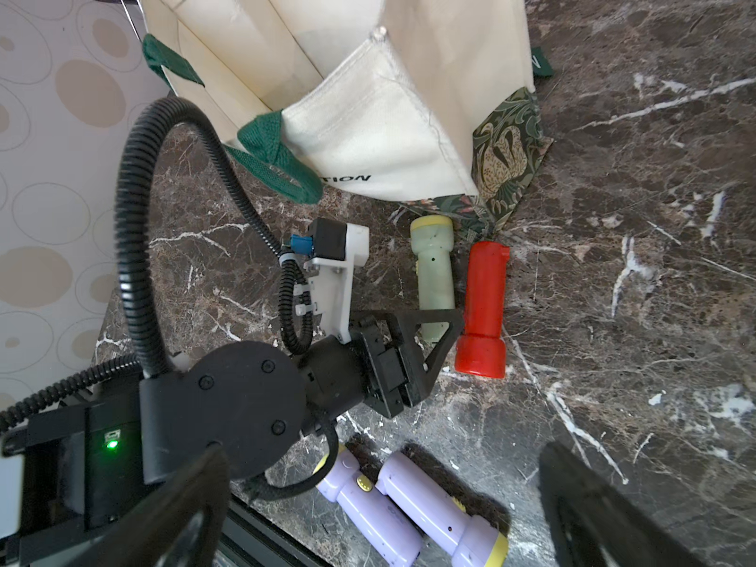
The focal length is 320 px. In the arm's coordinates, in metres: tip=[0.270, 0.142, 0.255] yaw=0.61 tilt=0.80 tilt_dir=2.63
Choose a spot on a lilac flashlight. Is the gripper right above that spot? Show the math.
Lilac flashlight: pixel (345, 487)
Spot straight below the gripper: (488, 395)
Gap right in the picture ~ -0.140 m
Gap up in the picture ~ -0.085 m
Picture right, in the arm's axes = (cos(yaw), sin(yaw)) = (cos(0.61), sin(0.61)) = (0.820, 0.573)
Picture up, in the arm's axes = (-sin(yaw), cos(yaw)) = (-0.573, 0.820)
Move = gap right * picture right + gap up * picture up = -0.140 * (0.820, 0.573) + (-0.085) * (-0.573, 0.820) = (-0.066, -0.150) m
Target = tip + move = (0.270, 0.142) + (-0.066, -0.150) = (0.204, -0.008) m
Length of the move = sqrt((-0.066)**2 + (-0.150)**2) = 0.164 m
Lined up (within 0.02 m)? 0.164 >= 0.02, so no
